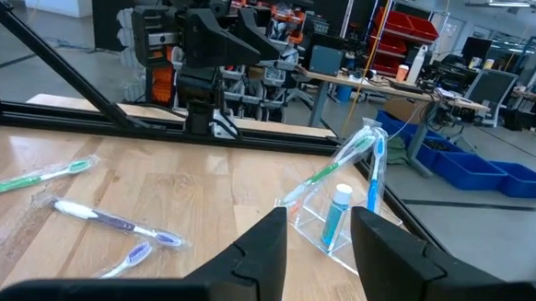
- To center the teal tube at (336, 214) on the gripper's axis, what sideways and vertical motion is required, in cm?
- Right by 5.3 cm and down by 14.6 cm.
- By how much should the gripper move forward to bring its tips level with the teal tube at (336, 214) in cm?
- 26.0 cm.
